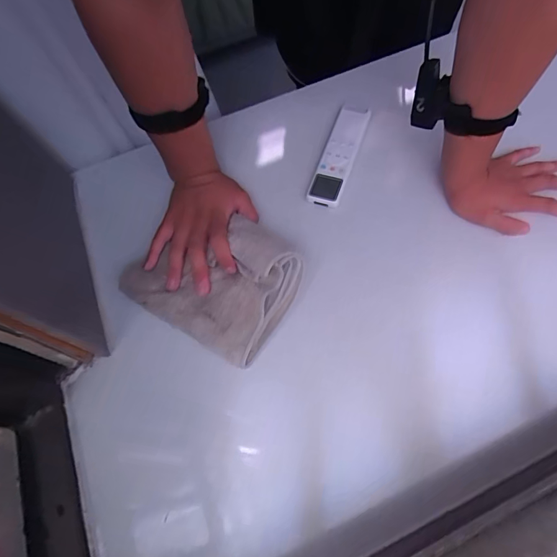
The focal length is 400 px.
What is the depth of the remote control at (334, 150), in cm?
57.1
